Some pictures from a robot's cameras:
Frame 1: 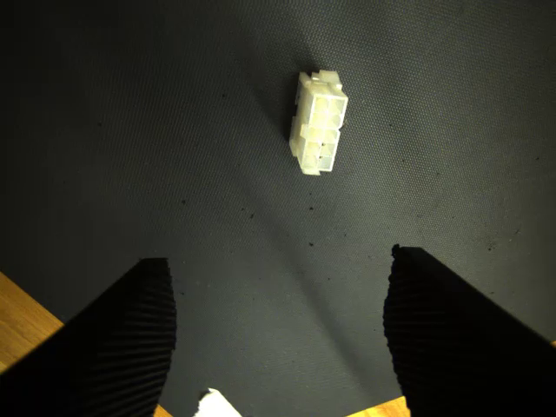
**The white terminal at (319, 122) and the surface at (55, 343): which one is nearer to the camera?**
surface at (55, 343)

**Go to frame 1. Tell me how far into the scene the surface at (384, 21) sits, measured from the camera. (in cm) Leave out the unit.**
16.5

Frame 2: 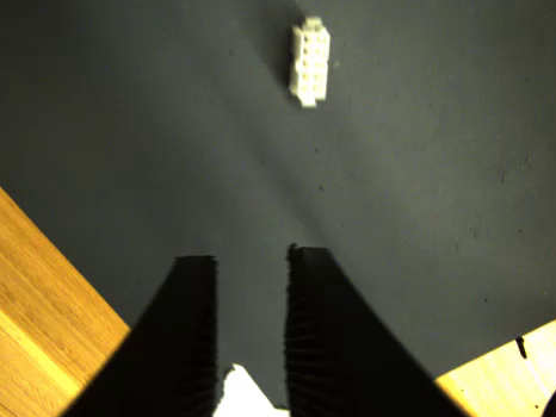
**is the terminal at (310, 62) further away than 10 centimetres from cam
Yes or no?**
yes

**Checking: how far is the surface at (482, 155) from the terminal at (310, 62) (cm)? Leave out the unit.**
8.1

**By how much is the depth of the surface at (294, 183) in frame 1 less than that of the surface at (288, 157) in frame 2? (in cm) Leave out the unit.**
8.8

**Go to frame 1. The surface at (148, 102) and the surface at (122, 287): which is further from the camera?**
surface at (148, 102)

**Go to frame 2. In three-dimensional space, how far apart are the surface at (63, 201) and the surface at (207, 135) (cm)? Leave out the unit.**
6.2

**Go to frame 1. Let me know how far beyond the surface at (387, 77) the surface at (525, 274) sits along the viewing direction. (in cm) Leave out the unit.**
5.2

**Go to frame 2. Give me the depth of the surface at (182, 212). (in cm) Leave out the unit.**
28.4

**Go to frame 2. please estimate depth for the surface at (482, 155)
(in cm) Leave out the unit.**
29.0

